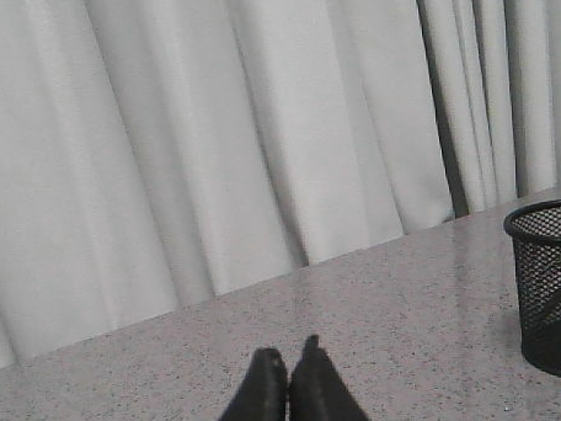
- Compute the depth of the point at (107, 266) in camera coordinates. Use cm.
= 57.2
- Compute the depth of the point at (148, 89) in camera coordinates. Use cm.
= 59.2
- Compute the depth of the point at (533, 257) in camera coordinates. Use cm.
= 38.1
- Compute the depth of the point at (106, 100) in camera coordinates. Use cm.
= 55.4
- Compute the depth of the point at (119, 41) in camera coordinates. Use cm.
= 58.1
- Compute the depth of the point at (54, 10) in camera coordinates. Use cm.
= 51.7
